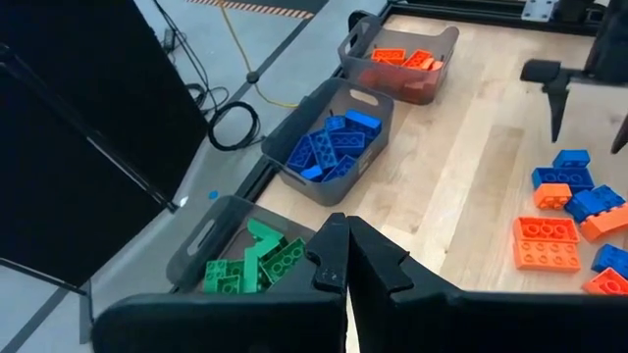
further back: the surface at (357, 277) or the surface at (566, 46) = surface at (566, 46)
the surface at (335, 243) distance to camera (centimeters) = 8.1
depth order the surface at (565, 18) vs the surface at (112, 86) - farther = surface at (112, 86)
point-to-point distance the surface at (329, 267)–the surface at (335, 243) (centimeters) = 1.2
